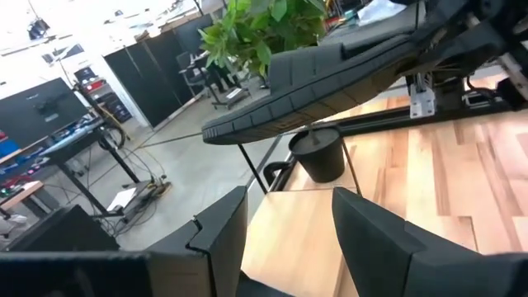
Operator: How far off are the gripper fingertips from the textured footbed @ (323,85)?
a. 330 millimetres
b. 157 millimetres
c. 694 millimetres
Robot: b
